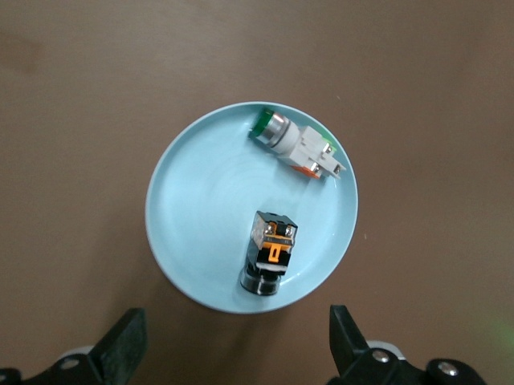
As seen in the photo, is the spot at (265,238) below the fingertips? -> No.
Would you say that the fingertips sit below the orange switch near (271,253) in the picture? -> Yes.
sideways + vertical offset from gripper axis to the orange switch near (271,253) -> Right: 2.0 centimetres and up: 0.8 centimetres.
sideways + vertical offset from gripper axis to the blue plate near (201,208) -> Left: 4.0 centimetres and up: 4.2 centimetres.
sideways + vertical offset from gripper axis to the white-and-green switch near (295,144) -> Right: 3.9 centimetres and up: 9.5 centimetres.
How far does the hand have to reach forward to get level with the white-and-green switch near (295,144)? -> 8.9 centimetres.
